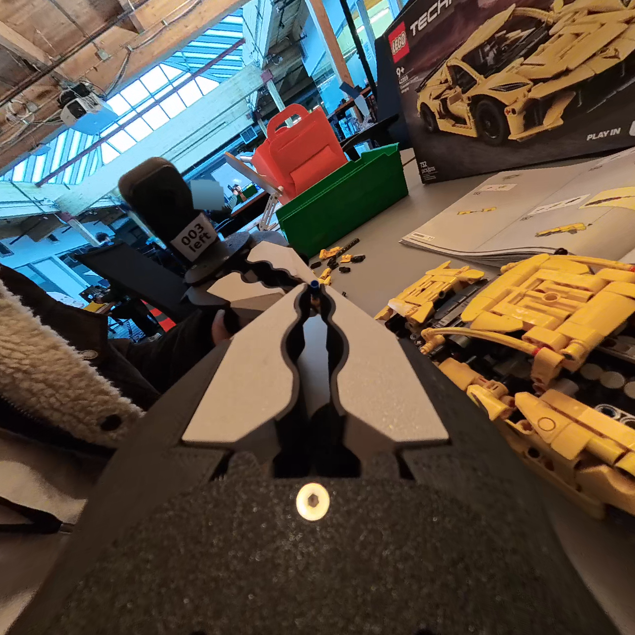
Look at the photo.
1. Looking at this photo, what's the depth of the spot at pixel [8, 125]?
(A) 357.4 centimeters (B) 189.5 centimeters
(A)
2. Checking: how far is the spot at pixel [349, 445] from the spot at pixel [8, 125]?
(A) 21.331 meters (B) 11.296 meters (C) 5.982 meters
(C)
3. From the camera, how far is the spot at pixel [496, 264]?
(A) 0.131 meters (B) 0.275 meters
(B)
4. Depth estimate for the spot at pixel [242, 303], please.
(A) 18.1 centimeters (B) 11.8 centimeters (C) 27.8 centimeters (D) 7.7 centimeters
(A)
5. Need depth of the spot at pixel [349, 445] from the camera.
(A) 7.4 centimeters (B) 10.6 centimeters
(A)
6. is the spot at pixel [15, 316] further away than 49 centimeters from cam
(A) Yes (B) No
(B)
